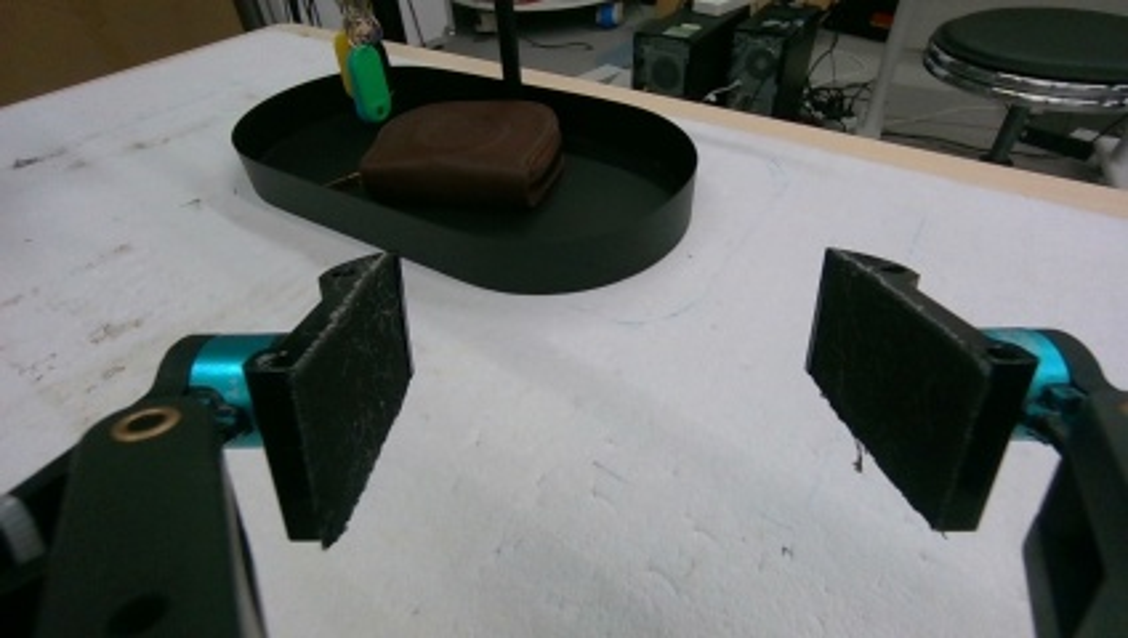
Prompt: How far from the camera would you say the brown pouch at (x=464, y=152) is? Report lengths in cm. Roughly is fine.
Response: ~31 centimetres.

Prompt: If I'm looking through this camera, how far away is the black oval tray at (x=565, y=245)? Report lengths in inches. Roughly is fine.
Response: ~10 inches.

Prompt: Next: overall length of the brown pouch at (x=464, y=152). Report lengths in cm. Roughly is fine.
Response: ~11 centimetres.

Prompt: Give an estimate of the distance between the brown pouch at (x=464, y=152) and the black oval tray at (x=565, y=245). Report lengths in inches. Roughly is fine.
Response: ~4 inches.

